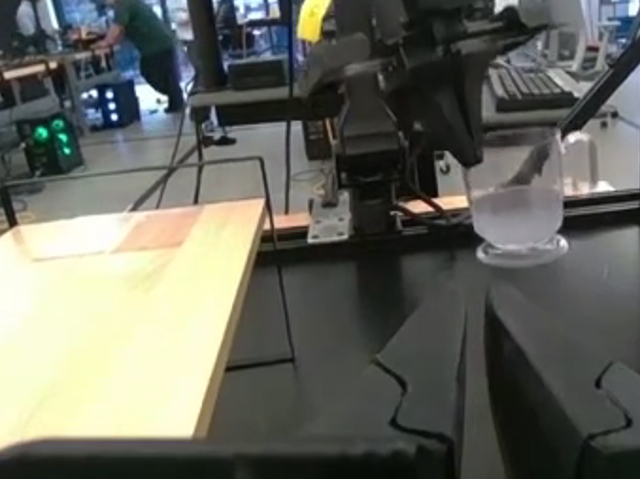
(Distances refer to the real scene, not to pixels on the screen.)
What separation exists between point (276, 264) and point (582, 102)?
0.413 metres

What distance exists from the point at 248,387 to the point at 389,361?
1.521 ft

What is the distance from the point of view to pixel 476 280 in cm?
63.5

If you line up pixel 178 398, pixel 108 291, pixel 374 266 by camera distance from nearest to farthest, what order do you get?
pixel 178 398 < pixel 108 291 < pixel 374 266

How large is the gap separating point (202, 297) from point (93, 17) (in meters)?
5.345

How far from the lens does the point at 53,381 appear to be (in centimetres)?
29.4

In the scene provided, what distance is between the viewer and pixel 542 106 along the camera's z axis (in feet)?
3.553

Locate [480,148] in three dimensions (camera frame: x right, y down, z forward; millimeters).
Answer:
(108, -61, 397)

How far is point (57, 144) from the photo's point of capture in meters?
4.911

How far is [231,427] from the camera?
479mm

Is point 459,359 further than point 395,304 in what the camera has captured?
No

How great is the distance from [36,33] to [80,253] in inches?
205.48

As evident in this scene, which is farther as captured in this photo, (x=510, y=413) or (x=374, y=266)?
(x=374, y=266)

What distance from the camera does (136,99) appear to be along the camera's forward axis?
5.294 meters

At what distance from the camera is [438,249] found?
716 millimetres

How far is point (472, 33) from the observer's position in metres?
0.395

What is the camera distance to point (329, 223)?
808mm

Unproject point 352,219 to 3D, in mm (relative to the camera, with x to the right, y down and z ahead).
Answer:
(42, -25, 768)

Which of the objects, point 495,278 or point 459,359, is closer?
point 459,359

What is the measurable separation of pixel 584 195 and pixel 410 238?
25.4cm

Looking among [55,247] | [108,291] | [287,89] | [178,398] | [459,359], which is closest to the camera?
[459,359]

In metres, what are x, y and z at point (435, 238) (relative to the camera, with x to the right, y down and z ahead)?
(0.143, -0.001, 0.742)

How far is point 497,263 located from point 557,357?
608 millimetres
